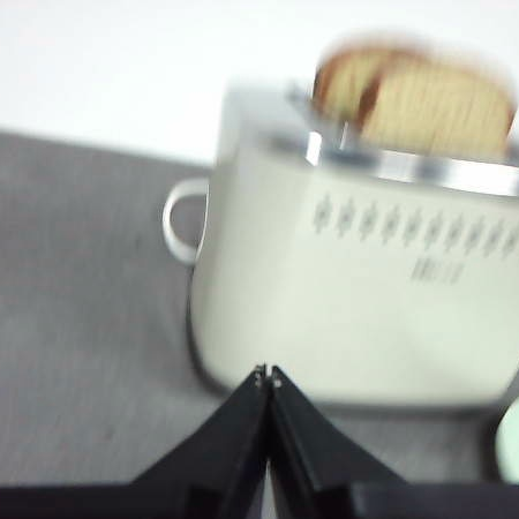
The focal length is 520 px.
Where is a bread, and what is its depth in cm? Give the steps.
Position in the image: (430, 105)
Opposite edges: (362, 96), (512, 119)
Size in pixels = √((512 - 362)² + (119 - 96)²) = 152 px
Real size ≈ 9.6 cm
Depth = focal length × real size / size in pixels = 520 × 9.6 / 152 = 32.8 cm
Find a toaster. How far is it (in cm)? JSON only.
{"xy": [384, 288], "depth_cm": 31.4}
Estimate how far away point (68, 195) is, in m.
0.604
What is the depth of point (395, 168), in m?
0.279
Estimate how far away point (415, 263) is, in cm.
30.8
